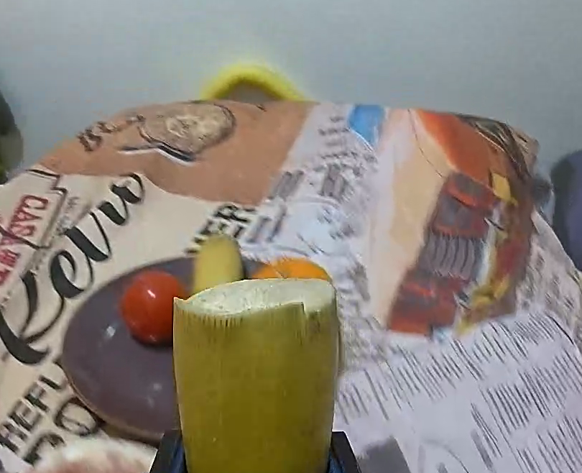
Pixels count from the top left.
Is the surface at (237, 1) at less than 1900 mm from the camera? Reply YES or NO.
YES.

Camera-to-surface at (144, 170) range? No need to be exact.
~509 mm.

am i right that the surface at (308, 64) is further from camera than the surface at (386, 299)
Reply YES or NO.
YES.

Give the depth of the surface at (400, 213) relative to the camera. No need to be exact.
~421 mm.

